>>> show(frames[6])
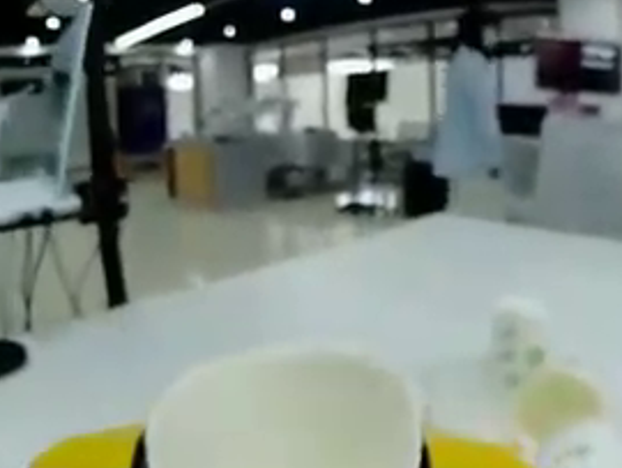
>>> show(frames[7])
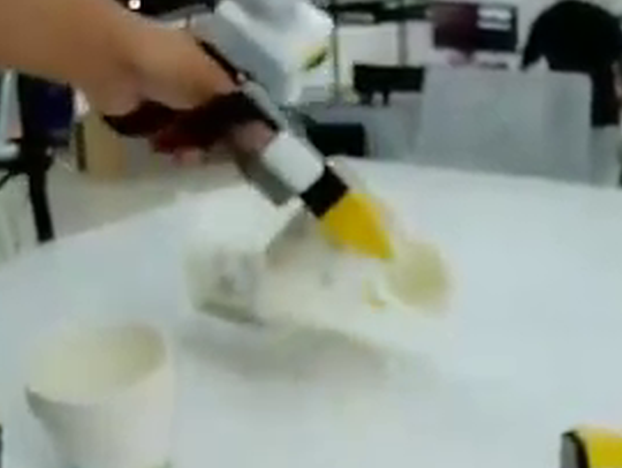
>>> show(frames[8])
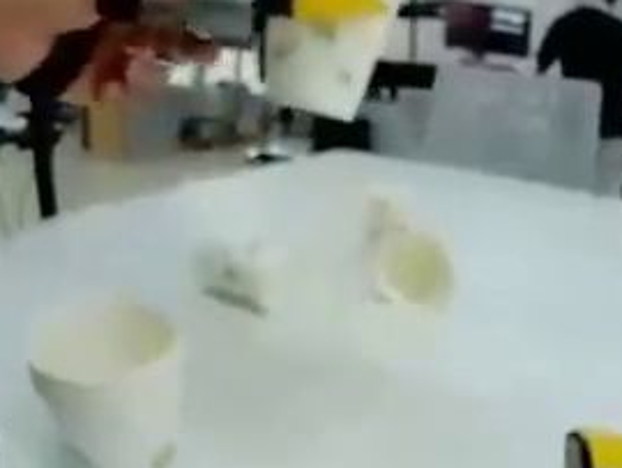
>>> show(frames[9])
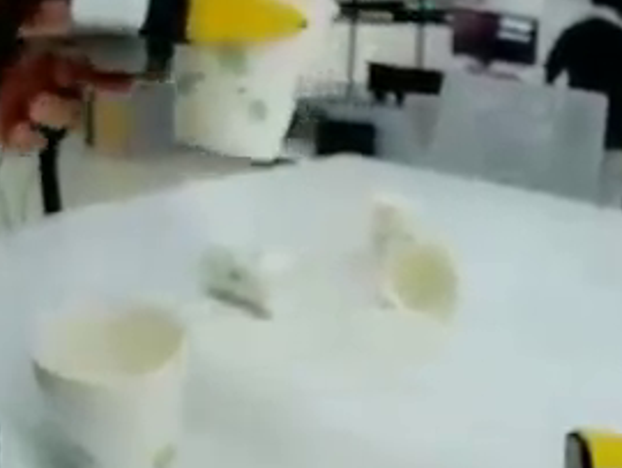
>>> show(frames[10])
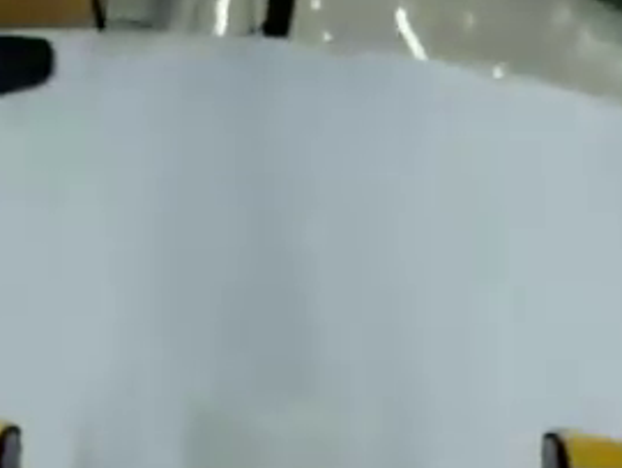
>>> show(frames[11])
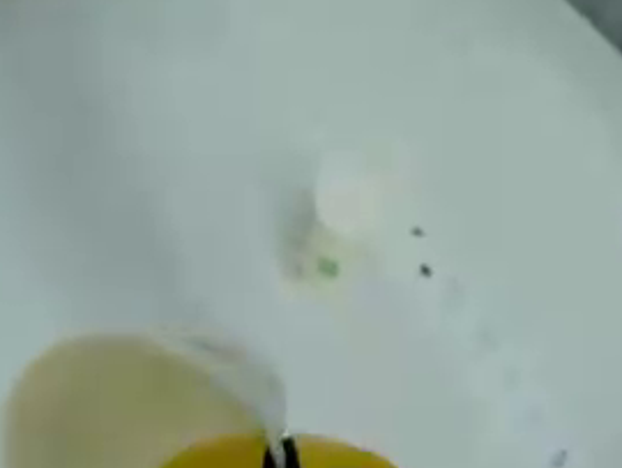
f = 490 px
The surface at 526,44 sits 23.4 in from the camera.
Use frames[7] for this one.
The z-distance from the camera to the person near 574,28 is 75.5 in.
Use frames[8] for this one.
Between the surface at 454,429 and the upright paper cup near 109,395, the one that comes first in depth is the upright paper cup near 109,395.
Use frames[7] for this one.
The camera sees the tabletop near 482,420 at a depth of 11.6 in.
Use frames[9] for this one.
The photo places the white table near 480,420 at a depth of 12.0 in.
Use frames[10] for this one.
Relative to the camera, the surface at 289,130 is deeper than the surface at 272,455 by 5.7 in.
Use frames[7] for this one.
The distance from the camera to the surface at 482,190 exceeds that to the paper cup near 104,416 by 30.8 in.
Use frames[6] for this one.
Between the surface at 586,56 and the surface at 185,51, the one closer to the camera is the surface at 586,56.
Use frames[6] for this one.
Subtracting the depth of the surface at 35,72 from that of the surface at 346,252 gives -177.6 in.
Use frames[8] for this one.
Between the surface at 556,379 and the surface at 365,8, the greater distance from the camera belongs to the surface at 556,379.
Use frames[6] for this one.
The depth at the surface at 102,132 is 27.1 in.
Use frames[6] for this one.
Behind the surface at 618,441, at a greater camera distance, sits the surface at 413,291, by 17.8 in.
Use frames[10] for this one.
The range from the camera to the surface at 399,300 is 10.8 in.
